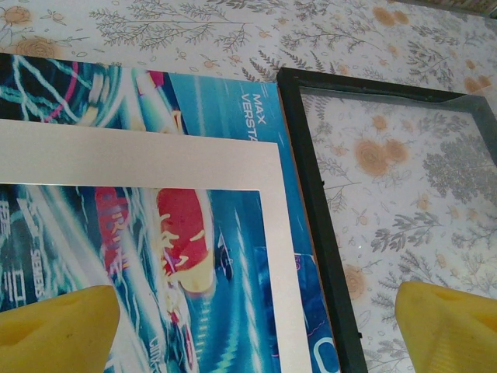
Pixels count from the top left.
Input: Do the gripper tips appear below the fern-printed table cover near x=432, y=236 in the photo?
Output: yes
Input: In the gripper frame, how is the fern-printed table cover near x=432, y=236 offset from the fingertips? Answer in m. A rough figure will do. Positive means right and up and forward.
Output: 0.19, -0.12, 0.20
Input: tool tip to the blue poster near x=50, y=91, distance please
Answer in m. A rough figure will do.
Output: 0.24
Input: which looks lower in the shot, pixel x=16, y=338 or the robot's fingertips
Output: pixel x=16, y=338
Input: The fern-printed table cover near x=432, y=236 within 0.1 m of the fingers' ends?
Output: no
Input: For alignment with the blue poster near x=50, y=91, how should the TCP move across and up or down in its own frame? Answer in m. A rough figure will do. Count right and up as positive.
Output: -0.16, 0.04
